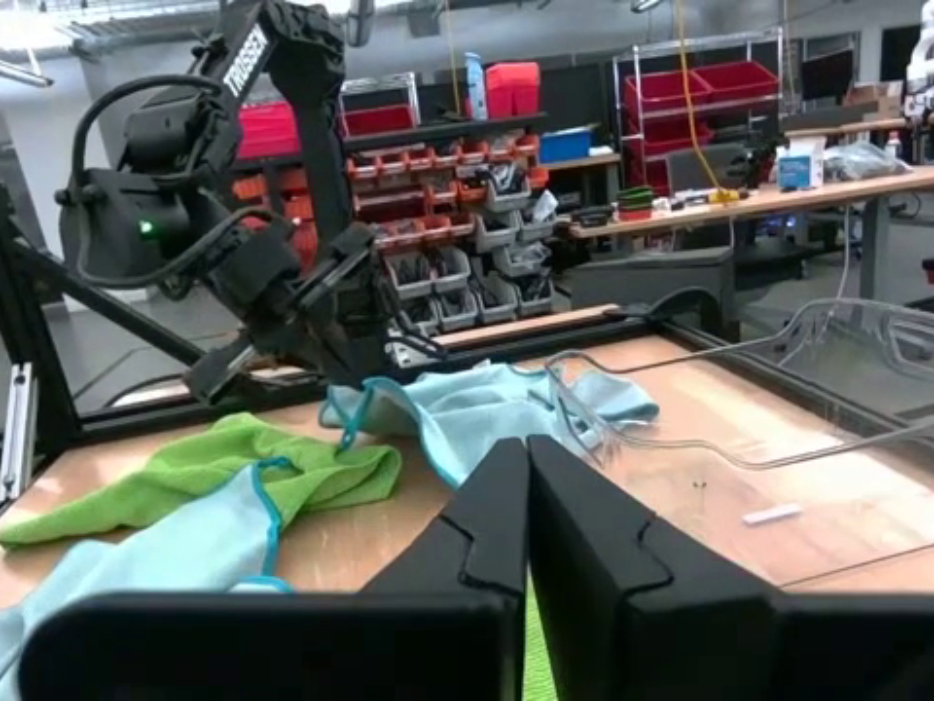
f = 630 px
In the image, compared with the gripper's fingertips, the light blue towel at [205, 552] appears lower.
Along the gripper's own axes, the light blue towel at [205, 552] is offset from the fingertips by 0.182 m left, 0.214 m down and 0.248 m forward.
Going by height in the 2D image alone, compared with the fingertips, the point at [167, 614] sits lower.
